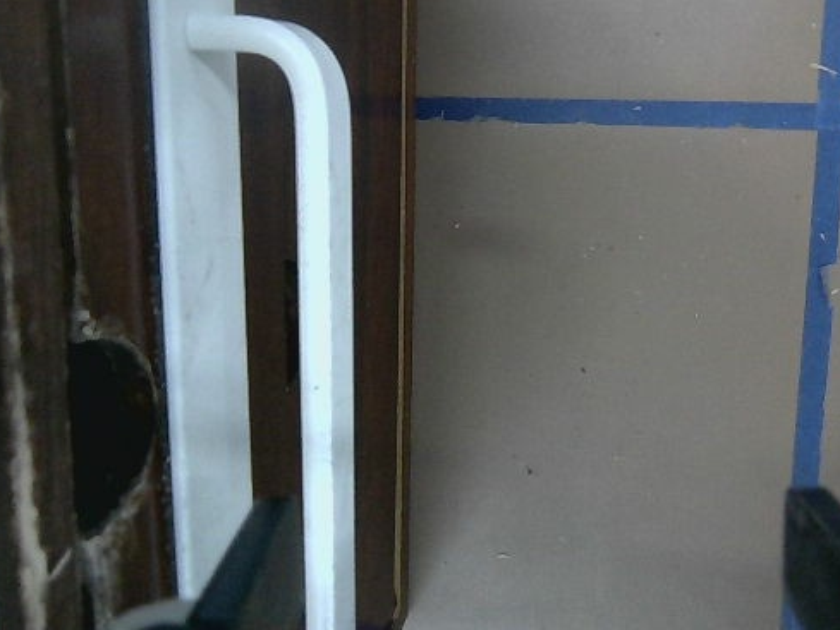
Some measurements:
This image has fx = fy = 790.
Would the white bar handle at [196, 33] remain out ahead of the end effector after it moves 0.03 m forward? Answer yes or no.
no
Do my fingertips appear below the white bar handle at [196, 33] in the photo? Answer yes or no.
Yes.
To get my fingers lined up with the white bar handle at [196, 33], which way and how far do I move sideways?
It's 70 mm left.
